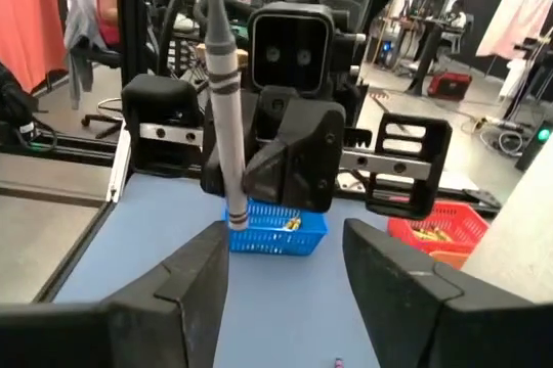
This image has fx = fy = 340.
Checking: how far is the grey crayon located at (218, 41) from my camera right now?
Seen from the camera, the grey crayon lies at a depth of 8.9 cm.
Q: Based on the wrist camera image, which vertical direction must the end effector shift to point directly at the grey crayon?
As shown by the wrist cam, the gripper reaches the grey crayon in aim by moving up.
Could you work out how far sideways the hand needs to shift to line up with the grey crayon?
The left/right displacement of the grey crayon relative to the tool tip is 2.0 cm left.
